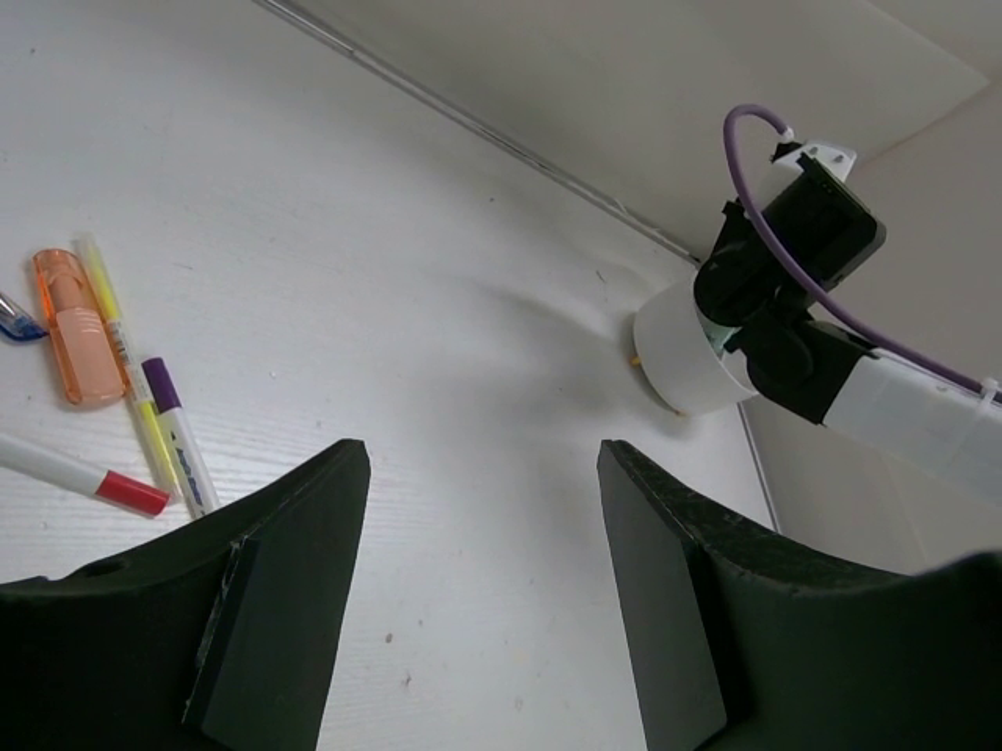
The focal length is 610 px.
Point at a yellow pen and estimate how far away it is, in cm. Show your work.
Pixel: (144, 407)
Opposite edges: (84, 233), (172, 494)
Apparent span = sqrt((172 - 84)^2 + (494 - 233)^2) = 275 px
Real span: about 15.1 cm
Depth = focal length * real span / apparent span = 610 * 15.1 / 275 = 33.5 cm
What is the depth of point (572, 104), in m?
0.683
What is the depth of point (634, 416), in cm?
64.3
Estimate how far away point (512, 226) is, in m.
0.627
